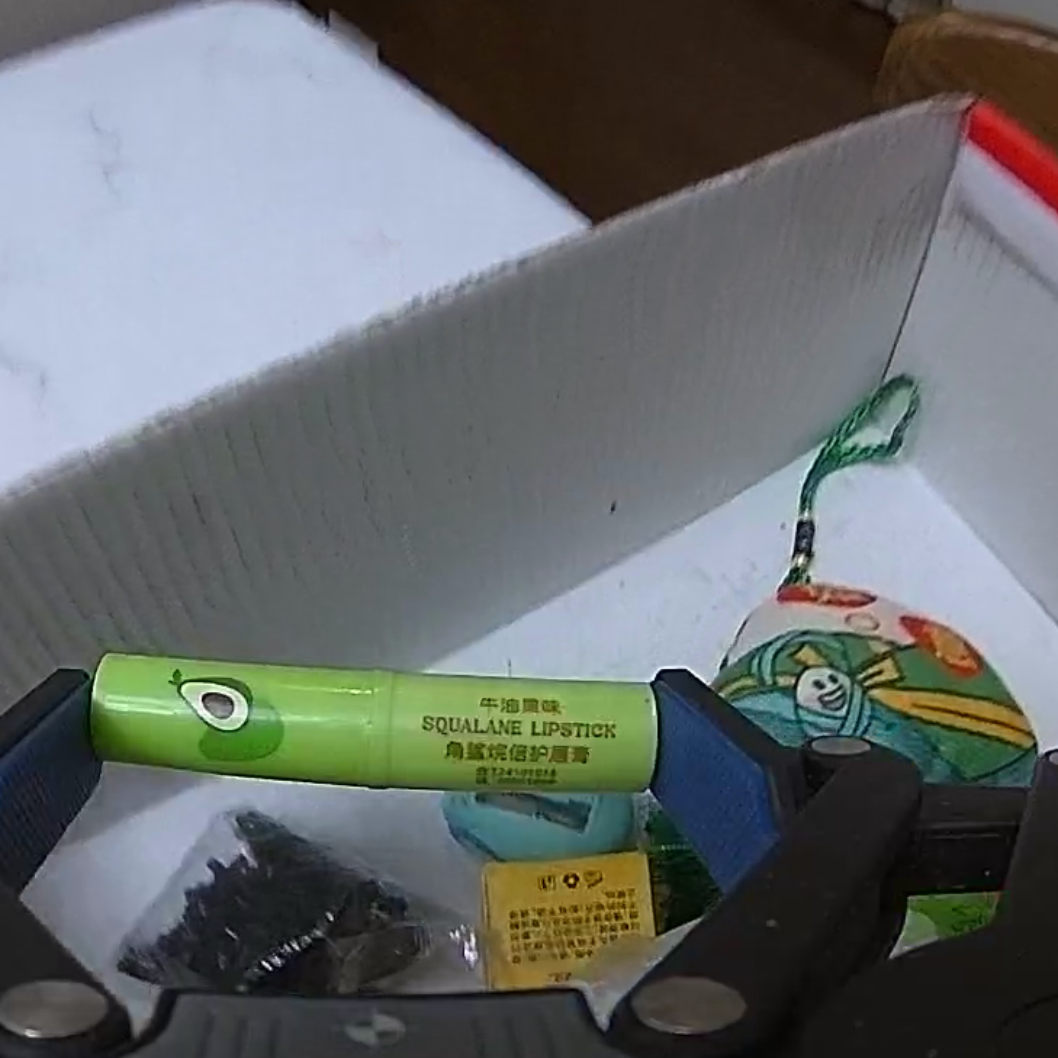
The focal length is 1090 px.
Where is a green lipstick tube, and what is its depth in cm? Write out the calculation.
Pixel: (193, 716)
Endpoints: (370, 785), (377, 670)
Size in the image = √((377 - 370)² + (785 - 670)²) = 115 px
Actual size ≈ 1.5 cm
Distance = focal length · actual size / size in the image = 1090 · 1.5 / 115 = 14.2 cm
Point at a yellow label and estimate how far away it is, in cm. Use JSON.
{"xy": [547, 919], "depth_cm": 18.1}
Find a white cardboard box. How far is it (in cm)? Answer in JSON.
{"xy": [547, 466], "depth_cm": 21.8}
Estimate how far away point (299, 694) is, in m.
0.138
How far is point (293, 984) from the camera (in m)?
0.176
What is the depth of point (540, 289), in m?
0.183
